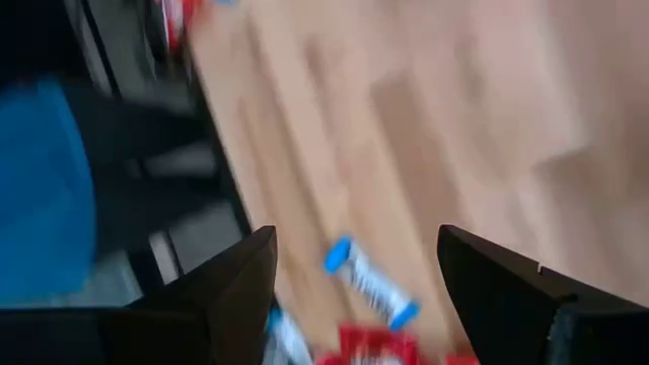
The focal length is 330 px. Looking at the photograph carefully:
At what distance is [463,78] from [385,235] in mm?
145

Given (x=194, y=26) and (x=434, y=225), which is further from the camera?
(x=194, y=26)

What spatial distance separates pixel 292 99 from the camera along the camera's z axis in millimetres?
320

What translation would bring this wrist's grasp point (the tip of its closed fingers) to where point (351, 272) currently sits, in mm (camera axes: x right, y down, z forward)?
(9, 68, 206)

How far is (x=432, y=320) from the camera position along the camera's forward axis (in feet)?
0.948

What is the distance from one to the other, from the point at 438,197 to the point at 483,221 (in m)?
0.038

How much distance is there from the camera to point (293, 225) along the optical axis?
34.7cm

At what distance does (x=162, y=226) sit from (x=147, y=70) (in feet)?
1.674

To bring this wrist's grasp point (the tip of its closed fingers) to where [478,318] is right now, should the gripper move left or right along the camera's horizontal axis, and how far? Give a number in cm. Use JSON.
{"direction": "right", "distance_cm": 2.7}

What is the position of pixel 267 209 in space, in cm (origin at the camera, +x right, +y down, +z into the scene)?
(-7.0, 3.0, 36.1)

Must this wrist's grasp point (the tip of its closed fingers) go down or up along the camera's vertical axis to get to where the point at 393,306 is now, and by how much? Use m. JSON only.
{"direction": "down", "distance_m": 0.094}

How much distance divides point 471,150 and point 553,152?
5.3 centimetres

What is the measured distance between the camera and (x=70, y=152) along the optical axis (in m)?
0.581

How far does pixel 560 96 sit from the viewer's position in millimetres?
217

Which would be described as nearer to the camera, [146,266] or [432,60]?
[432,60]

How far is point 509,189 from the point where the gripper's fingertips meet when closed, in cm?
18.0

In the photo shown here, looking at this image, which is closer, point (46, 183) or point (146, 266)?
point (46, 183)

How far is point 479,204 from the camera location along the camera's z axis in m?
0.254

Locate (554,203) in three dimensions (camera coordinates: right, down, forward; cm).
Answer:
(15.7, 1.5, 22.9)

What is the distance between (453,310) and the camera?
0.278 meters

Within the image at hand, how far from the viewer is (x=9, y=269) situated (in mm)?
503

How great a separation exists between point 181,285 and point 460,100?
0.778 ft

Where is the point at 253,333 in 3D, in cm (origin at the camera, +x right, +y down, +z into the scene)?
(-2.0, 3.8, 8.3)

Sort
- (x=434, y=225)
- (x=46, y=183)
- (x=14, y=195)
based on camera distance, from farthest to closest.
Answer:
(x=46, y=183) → (x=14, y=195) → (x=434, y=225)

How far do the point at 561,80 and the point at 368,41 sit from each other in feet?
0.471

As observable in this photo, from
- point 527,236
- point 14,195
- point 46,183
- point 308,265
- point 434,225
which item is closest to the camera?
point 527,236

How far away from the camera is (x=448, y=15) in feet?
0.790
